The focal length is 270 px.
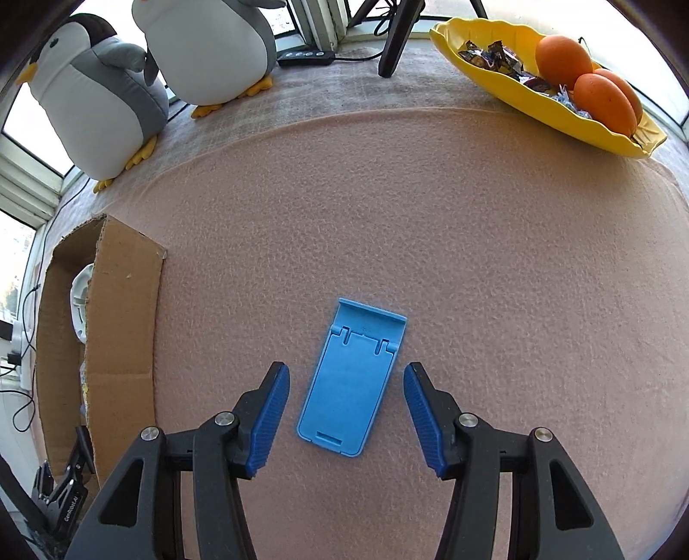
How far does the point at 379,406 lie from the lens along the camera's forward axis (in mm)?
128

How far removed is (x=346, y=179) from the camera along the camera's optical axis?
0.527 ft

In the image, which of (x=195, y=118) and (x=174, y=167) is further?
(x=195, y=118)

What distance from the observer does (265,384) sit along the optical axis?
0.321 ft

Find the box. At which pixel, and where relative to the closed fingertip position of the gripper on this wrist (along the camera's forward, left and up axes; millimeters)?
(125, 302), offset (2, 146, 35)

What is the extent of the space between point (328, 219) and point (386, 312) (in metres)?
0.068

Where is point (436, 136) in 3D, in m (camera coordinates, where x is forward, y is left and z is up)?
(0.158, -0.066, 0.118)

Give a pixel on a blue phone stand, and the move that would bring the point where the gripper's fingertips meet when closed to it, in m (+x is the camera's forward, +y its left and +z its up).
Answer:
(353,379), offset (0.000, -0.003, -0.003)

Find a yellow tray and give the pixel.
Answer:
(517, 99)

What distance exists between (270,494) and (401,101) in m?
0.302

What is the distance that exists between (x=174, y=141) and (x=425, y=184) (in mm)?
282

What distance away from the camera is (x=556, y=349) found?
0.116m

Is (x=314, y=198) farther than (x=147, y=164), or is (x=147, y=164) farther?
(x=147, y=164)

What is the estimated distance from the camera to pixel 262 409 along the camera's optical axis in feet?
0.272

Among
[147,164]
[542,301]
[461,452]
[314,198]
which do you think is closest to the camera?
[461,452]

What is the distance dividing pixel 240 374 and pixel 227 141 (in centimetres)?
20.4

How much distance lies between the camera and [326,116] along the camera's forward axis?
17.8 cm

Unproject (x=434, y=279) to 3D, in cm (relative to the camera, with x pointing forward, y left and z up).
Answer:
(13.7, -4.8, 1.1)

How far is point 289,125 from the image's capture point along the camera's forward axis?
0.598 feet

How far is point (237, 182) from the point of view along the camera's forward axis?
0.586 feet
